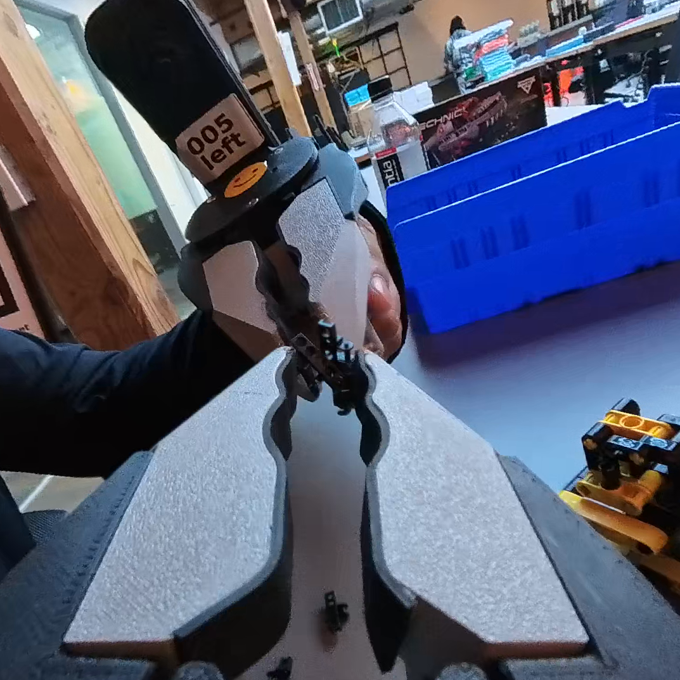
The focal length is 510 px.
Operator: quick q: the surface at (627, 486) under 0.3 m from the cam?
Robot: yes
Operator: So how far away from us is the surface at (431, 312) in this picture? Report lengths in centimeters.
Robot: 44.0 cm
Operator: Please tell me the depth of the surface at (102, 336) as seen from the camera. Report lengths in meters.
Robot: 1.131 m
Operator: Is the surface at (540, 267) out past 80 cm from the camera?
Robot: no
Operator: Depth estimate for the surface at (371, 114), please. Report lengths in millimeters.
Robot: 5120 mm
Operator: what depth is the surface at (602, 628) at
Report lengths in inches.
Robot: 2.5 in
